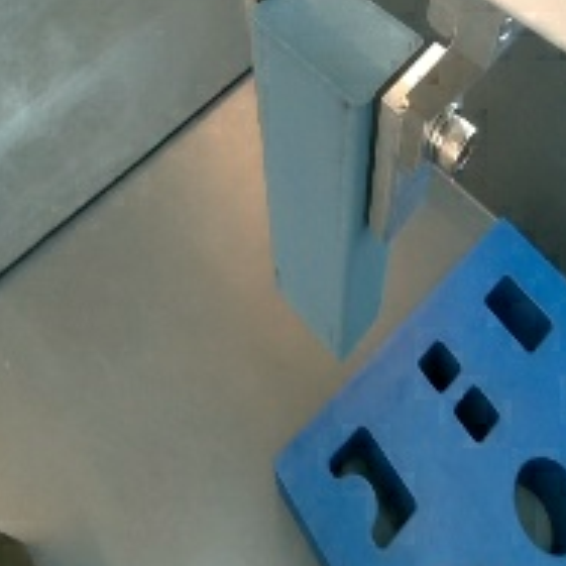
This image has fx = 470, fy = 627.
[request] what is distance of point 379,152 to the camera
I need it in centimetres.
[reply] Somewhere near 11.4 centimetres.
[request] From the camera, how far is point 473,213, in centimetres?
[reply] 42.8 centimetres, roughly.
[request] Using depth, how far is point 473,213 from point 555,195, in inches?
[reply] Best guess: 2.8 inches.
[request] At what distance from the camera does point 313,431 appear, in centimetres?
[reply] That's 30.6 centimetres.
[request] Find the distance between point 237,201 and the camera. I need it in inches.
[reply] Close to 17.7 inches.
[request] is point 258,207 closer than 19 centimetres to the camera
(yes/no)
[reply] no
